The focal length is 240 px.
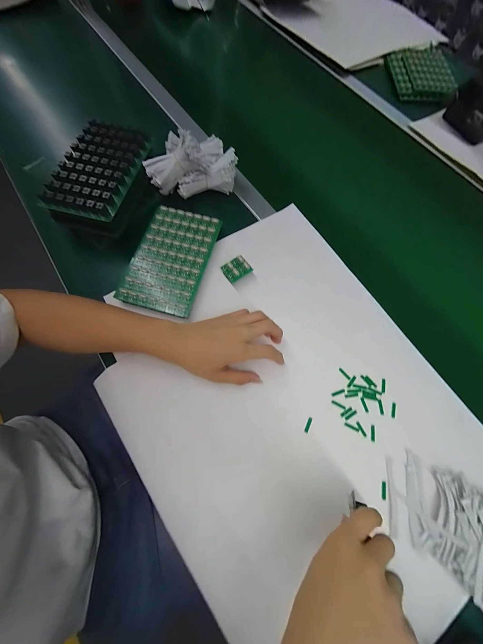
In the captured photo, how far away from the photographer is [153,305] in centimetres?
37.3

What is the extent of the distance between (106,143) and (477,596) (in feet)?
2.554

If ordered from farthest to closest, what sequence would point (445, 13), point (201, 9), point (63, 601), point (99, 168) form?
point (445, 13)
point (201, 9)
point (99, 168)
point (63, 601)

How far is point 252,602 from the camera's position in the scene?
286 millimetres

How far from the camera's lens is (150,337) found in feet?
1.060

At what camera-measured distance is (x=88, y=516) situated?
359 mm

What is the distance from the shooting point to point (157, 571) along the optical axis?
15.23 inches

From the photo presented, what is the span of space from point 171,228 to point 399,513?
0.528 metres

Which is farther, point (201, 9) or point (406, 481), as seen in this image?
point (201, 9)

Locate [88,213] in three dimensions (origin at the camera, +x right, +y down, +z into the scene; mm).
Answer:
(-231, -165, 365)

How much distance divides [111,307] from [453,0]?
2189mm

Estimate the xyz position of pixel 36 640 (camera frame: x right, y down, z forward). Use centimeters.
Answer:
(-20.4, 31.5, 23.9)

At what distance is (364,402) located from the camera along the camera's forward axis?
34.8 cm

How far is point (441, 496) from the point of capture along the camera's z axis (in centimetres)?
30.5

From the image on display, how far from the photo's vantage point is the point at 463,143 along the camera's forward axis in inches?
21.67

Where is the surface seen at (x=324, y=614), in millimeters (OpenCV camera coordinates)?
(67, 235, 194)

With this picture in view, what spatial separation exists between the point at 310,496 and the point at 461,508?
0.586ft

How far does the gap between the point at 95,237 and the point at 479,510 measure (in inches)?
25.91

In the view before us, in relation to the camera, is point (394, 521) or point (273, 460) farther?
point (273, 460)

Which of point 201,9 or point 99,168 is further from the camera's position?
point 201,9

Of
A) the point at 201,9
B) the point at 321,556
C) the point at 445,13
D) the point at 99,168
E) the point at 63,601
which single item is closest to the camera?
the point at 321,556

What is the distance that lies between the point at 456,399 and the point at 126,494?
1.889ft

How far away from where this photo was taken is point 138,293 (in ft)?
1.234
